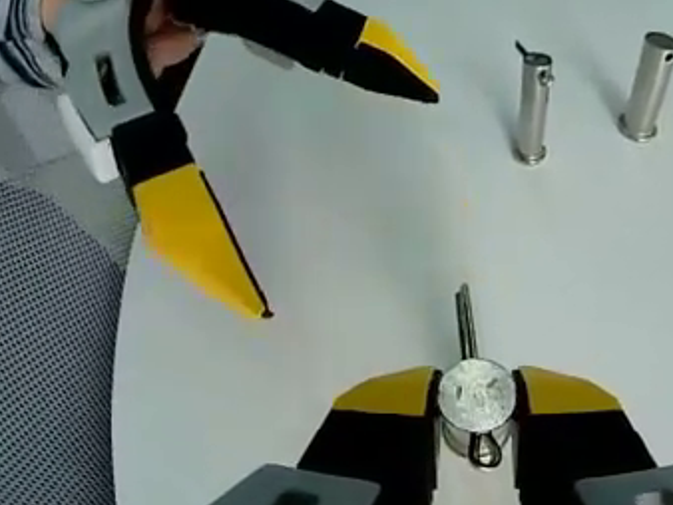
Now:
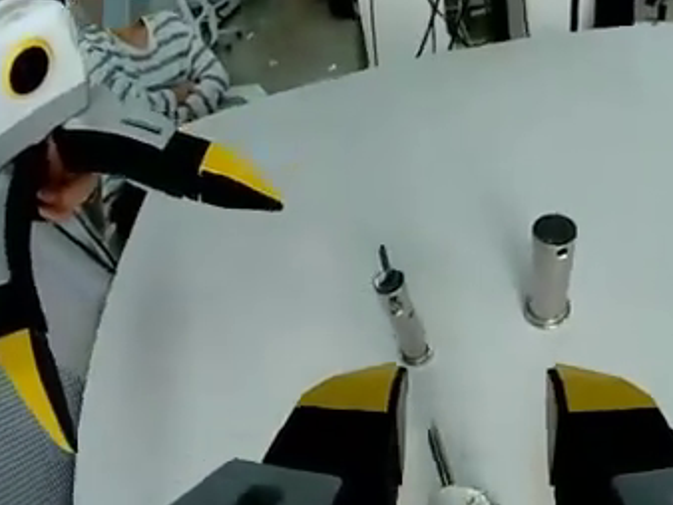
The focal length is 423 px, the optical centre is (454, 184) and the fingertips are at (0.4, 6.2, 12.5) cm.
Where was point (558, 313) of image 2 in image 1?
[648, 129]
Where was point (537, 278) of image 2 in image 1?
[637, 91]
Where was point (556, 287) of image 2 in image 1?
[654, 98]
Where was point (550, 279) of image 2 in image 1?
[651, 88]
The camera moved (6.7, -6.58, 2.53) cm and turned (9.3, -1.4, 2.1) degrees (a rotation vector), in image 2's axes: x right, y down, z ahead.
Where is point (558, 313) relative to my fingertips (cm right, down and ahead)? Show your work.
Match in image 1: (648, 129)
Lens distortion: too large to triangulate
Depth ≈ 20.5 cm
Right of the camera ≈ 5.3 cm
Down from the camera ≈ 6.6 cm
From the fingertips = (right, down, depth) - fingertips = (5.3, 6.6, 20.5) - (0.4, 6.2, 12.5) = (4.9, 0.4, 8.0) cm
Between the fingers? no
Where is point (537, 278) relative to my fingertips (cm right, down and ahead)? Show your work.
Match in image 1: (637, 91)
Lens distortion: too large to triangulate
Depth ≈ 19.1 cm
Right of the camera ≈ 3.9 cm
Down from the camera ≈ 4.4 cm
From the fingertips = (right, down, depth) - fingertips = (3.9, 4.4, 19.1) - (0.4, 6.2, 12.5) = (3.5, -1.8, 6.6) cm
Between the fingers? no
